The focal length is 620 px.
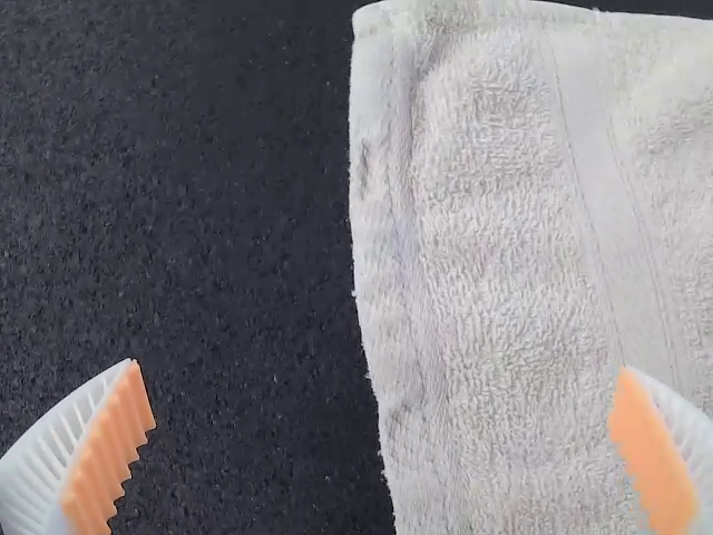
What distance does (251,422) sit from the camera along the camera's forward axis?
155mm

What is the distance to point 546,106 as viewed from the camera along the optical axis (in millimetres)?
181

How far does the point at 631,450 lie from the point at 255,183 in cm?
12.5

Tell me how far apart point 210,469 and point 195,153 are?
0.094 meters

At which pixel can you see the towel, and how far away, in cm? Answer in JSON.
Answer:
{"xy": [525, 245], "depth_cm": 16.7}

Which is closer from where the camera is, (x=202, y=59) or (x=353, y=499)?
(x=353, y=499)

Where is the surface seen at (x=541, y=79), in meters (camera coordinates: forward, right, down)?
(0.184, 0.051, -0.064)

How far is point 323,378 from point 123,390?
0.060 meters

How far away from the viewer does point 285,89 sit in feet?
0.605

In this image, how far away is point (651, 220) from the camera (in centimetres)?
16.9

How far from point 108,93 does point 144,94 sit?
1.6 cm

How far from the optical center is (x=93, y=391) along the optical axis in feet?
0.349

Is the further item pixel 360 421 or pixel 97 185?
pixel 97 185

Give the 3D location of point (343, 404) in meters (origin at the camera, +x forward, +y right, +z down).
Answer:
(0.157, -0.011, 0.032)

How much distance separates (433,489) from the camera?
0.149 meters

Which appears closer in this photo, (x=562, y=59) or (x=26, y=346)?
(x=26, y=346)

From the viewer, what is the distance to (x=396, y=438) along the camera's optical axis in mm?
153

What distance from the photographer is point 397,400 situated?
0.512ft
